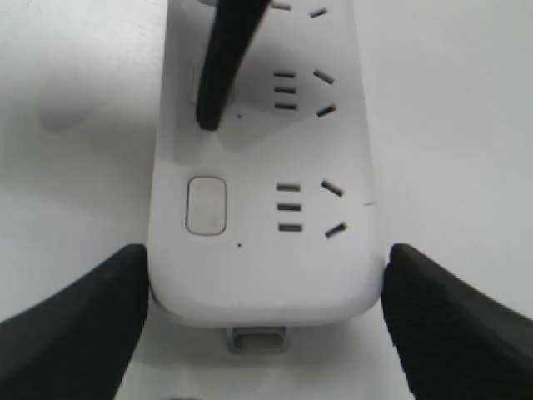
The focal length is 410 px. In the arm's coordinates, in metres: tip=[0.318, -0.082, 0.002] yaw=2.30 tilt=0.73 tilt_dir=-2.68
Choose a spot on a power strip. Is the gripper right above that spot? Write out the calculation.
Power strip: pixel (259, 267)
Spot straight below the gripper: (270, 290)
Gap right in the image ≈ -0.005 m
Gap up in the image ≈ 0.005 m
Image right, in the arm's axes = (cos(yaw), sin(yaw)) = (cos(2.30), sin(2.30)) = (-0.666, 0.746)
Image up, in the arm's axes = (-sin(yaw), cos(yaw)) = (-0.746, -0.666)
Move = gap right · image right + gap up · image up = -0.005 · (-0.666, 0.746) + 0.005 · (-0.746, -0.666) = (0.000, -0.007) m
Target = tip + move = (0.318, -0.082) + (0.000, -0.007) = (0.318, -0.089) m
Distance to move = √(0.000² + (-0.007)²) = 0.007 m
Lined up (within 0.02 m)? 0.007 < 0.02, so yes
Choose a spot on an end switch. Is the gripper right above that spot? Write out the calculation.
End switch: pixel (206, 206)
Spot straight below the gripper: (270, 290)
Gap right in the image ≈ -0.020 m
Gap up in the image ≈ 0.022 m
Image right, in the arm's axes = (cos(yaw), sin(yaw)) = (cos(2.30), sin(2.30)) = (-0.666, 0.746)
Image up, in the arm's axes = (-sin(yaw), cos(yaw)) = (-0.746, -0.666)
Move = gap right · image right + gap up · image up = -0.020 · (-0.666, 0.746) + 0.022 · (-0.746, -0.666) = (-0.003, -0.030) m
Target = tip + move = (0.318, -0.082) + (-0.003, -0.030) = (0.315, -0.112) m
Distance to move = √((-0.003)² + (-0.030)²) = 0.030 m
Lined up (within 0.02 m)? 0.030 ≥ 0.02, so no
